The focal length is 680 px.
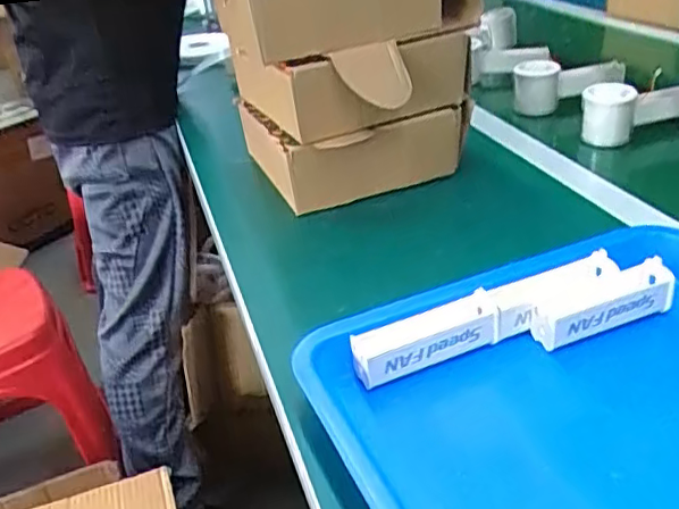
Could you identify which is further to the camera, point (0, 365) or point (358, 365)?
point (0, 365)

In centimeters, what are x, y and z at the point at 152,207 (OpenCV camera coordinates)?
(-27.6, -7.0, 100.1)

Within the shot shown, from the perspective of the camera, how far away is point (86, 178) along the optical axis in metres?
1.030

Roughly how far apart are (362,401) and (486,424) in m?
0.092

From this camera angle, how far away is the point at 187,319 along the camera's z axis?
110.9cm

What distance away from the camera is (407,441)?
1.531 ft

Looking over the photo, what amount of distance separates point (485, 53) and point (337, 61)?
0.605 m

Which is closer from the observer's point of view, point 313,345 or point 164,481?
point 313,345

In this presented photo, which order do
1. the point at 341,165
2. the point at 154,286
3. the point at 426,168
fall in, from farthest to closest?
1. the point at 154,286
2. the point at 426,168
3. the point at 341,165

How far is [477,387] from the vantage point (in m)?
0.476

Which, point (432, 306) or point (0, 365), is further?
point (0, 365)

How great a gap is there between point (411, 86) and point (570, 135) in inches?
15.16

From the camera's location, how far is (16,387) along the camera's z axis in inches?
42.74

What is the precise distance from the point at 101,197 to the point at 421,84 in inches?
22.10

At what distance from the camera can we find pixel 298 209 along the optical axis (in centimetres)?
73.4

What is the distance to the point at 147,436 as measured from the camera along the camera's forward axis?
3.629 feet

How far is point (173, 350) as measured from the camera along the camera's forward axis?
1.083m

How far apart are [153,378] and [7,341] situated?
10.16 inches

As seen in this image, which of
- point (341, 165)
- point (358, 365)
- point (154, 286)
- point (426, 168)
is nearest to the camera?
point (358, 365)

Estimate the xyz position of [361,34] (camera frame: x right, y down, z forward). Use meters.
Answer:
(0.027, -0.267, 0.824)

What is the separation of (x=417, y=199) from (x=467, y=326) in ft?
0.927

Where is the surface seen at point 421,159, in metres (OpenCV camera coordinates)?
(0.094, -0.108, 0.774)

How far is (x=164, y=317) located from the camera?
1.076 m
